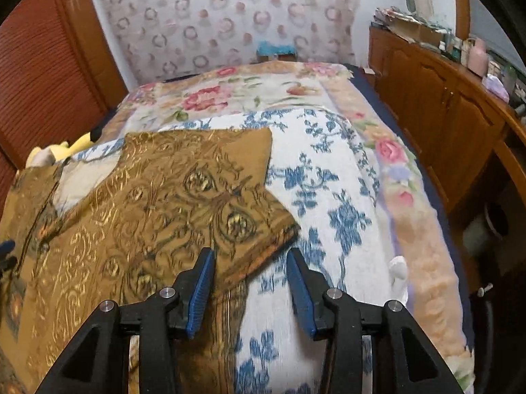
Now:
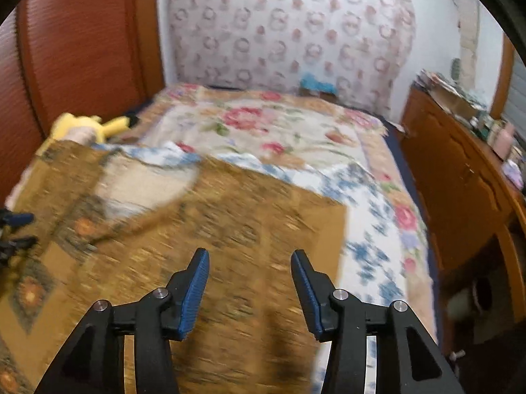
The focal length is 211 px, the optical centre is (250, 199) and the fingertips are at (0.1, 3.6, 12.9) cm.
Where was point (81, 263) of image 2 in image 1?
[38, 262]
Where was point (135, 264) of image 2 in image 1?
[71, 248]
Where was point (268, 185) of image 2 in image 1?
[182, 138]
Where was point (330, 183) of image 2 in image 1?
[255, 116]
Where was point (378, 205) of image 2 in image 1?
[318, 124]
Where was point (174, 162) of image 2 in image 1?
[108, 150]
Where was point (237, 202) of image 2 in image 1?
[155, 164]
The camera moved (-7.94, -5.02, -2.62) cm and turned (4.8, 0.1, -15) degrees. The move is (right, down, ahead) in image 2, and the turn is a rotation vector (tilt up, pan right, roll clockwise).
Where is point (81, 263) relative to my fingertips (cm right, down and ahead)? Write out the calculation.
In image 1: (38, 262)
Lens distortion: too large to triangulate
Depth: about 16.7 cm
Right of the camera: about -18.4 cm
Down from the camera: about 7.0 cm
From the fingertips = (right, down, depth) - fingertips = (-18.4, 7.0, 16.7) - (0.1, 3.6, 12.9) = (-18.5, 3.4, 3.8) cm
Between the fingers? no
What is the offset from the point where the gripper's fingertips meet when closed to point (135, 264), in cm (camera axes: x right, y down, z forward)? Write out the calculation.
In image 1: (71, 248)
Lens distortion: too large to triangulate
Depth: about 17.7 cm
Right of the camera: about -11.2 cm
Down from the camera: about 6.4 cm
From the fingertips = (right, down, depth) - fingertips = (-11.2, 6.4, 17.7) - (0.1, 3.6, 12.9) = (-11.3, 2.8, 4.8) cm
Between the fingers? no
